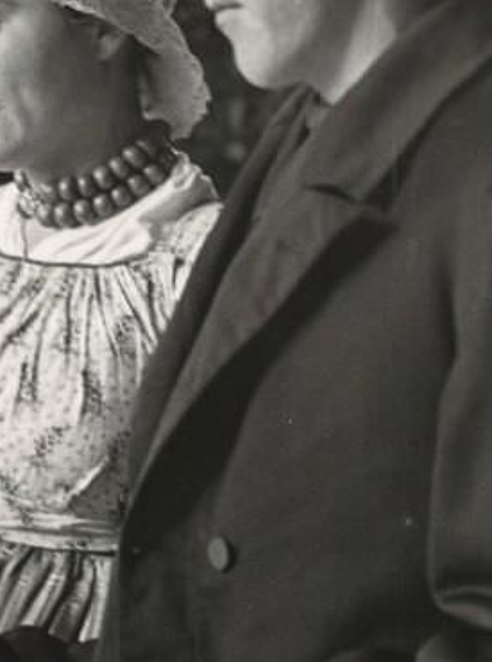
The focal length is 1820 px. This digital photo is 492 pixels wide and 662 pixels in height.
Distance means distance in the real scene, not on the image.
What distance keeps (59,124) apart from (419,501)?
385mm

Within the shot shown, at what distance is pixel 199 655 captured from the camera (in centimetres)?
129

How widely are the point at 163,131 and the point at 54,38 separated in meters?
0.10

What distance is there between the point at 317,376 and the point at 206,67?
24 centimetres

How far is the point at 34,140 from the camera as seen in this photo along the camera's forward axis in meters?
1.35

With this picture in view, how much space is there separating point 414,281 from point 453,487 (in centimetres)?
14

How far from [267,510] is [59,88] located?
34cm

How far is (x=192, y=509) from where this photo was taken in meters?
1.29

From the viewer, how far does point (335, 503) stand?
4.12 ft

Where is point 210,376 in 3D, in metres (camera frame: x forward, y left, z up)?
(1.27, 0.03, -0.03)

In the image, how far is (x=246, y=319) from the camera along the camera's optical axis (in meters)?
1.27

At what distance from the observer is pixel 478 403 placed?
4.00ft

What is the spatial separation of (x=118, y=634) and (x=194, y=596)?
6 centimetres

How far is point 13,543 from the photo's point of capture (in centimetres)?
134

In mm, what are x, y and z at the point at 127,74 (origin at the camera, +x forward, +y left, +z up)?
(1339, 87, 189)

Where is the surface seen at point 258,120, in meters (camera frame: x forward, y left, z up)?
(1.33, -0.01, 0.15)

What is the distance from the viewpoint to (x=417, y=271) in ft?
4.07

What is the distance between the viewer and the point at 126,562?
1.30 metres
